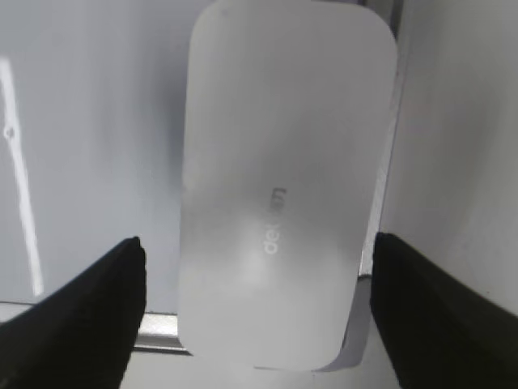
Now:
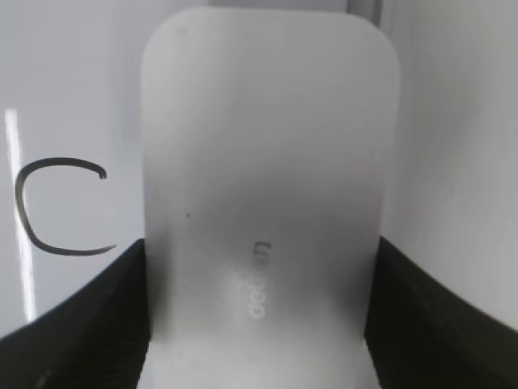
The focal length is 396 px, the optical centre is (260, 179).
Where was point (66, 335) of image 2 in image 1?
on the gripper
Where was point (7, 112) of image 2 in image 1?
out of view
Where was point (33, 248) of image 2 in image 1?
out of view
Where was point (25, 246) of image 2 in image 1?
out of view
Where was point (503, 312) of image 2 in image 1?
out of view
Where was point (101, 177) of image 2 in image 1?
out of view
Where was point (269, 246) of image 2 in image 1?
moved
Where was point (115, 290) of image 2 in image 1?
on the gripper
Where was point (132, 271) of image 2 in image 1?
on the gripper
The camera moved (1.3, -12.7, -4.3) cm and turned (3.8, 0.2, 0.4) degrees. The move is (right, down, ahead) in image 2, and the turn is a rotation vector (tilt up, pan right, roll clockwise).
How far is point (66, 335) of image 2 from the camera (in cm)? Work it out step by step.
Match in image 1: it moves with the camera, so can't triangulate
Estimated depth ≈ 7.1 cm
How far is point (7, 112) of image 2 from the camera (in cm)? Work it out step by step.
Match in image 1: out of view, so can't triangulate
Estimated depth ≈ 17.0 cm
